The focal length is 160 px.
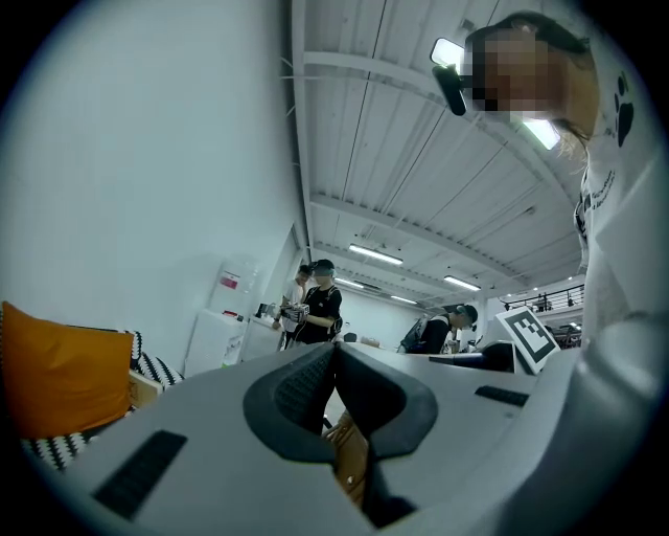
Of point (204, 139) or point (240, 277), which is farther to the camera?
point (240, 277)

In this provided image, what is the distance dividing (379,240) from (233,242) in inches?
109.24

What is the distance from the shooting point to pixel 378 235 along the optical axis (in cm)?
308.2

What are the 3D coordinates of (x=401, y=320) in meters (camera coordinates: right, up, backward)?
(2.359, -1.818, -4.884)

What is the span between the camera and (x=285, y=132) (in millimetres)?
1331

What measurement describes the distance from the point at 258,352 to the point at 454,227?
3469 mm

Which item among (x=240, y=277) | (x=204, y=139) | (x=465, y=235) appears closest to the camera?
(x=204, y=139)

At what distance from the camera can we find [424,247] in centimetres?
297.0

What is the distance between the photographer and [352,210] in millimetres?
2410

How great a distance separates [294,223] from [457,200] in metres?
2.65

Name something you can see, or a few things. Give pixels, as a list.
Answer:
- backpack (350, 455)

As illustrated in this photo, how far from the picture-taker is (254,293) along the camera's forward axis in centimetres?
191.5

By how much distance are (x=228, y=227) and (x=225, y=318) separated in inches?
27.24

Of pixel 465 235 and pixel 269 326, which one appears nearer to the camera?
pixel 269 326

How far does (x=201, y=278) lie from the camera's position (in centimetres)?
94.6

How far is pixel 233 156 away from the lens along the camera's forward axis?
0.86 m

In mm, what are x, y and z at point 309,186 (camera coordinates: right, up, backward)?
(-337, 1263, -2346)

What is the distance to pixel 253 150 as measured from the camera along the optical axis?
40.21 inches
